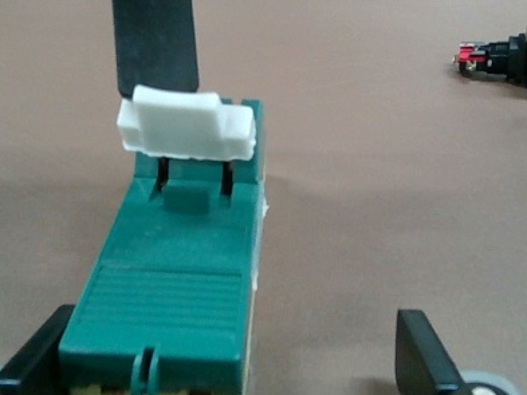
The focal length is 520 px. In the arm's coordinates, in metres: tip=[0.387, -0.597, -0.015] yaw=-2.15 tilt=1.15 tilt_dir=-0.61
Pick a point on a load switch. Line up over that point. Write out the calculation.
Load switch: pixel (179, 269)
Where the gripper would land: (243, 338)
Error right in the picture ≈ -0.019 m
Error up in the picture ≈ -0.006 m, after correcting for the viewing angle (in raw pixels, the point is above the landing spot)
Picture right, in the arm's axes = (cos(yaw), sin(yaw)) = (cos(-2.15), sin(-2.15)) = (-0.547, -0.837)
Picture up, in the arm's axes = (-sin(yaw), cos(yaw)) = (0.837, -0.547)
Move = error right × picture right + error up × picture up = -0.019 × (-0.547, -0.837) + (-0.006) × (0.837, -0.547) = (0.005, 0.019) m
Goal = tip + move = (0.387, -0.597) + (0.005, 0.019) = (0.392, -0.578) m
Length of the move = √(0.005² + 0.019²) = 0.01965 m
Lined up to begin with (within 0.02 m)? 0.01965 < 0.02, so yes
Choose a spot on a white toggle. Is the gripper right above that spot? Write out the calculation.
White toggle: pixel (184, 122)
Where the gripper would land: (243, 338)
Error right in the picture ≈ -0.018 m
Error up in the picture ≈ 0.015 m
Picture right, in the arm's axes = (cos(yaw), sin(yaw)) = (cos(-2.15), sin(-2.15)) = (-0.547, -0.837)
Picture up, in the arm's axes = (-sin(yaw), cos(yaw)) = (0.837, -0.547)
Move = error right × picture right + error up × picture up = -0.018 × (-0.547, -0.837) + 0.015 × (0.837, -0.547) = (0.022, 0.007) m
Goal = tip + move = (0.387, -0.597) + (0.022, 0.007) = (0.409, -0.590) m
Length of the move = √(0.022² + 0.007²) = 0.023 m
Lined up (within 0.02 m)? 0.023 ≥ 0.02, so no
